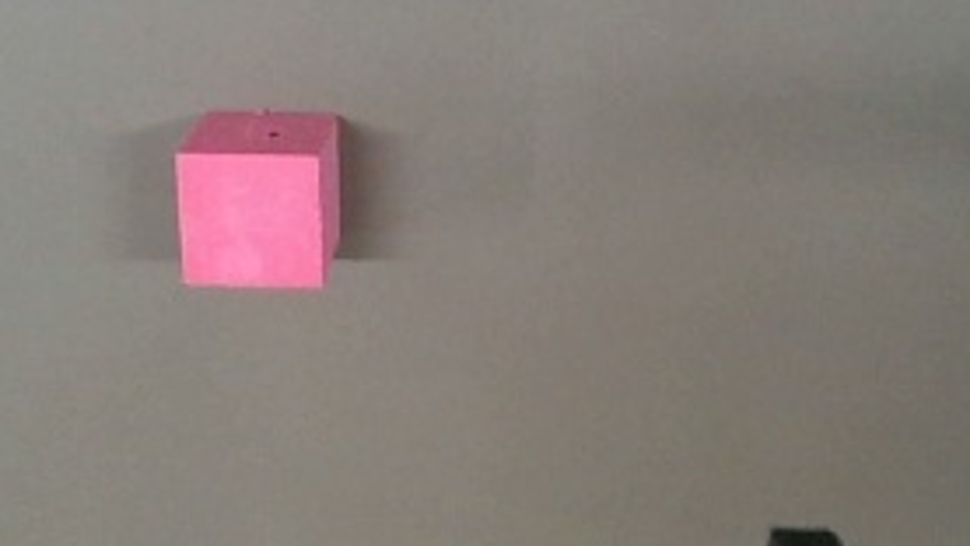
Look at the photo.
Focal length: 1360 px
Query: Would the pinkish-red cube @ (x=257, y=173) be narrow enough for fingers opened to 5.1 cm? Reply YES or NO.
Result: NO
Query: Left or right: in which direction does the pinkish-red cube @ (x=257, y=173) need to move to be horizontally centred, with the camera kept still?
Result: Right
